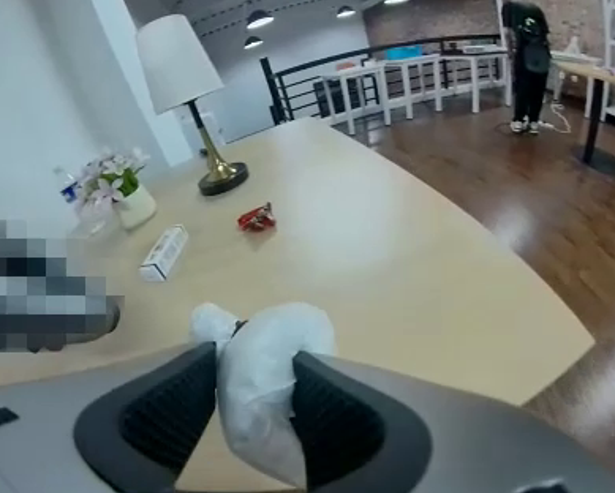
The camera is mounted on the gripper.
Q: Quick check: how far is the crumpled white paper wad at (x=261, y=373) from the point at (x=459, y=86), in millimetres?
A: ~4866mm
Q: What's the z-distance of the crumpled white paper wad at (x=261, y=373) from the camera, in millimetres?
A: ~93mm
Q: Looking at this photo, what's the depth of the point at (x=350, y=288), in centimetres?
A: ~24.5cm
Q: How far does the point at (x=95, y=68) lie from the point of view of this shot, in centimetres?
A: ~70.9cm
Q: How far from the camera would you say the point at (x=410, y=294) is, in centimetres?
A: ~22.4cm
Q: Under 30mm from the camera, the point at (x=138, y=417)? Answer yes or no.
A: No
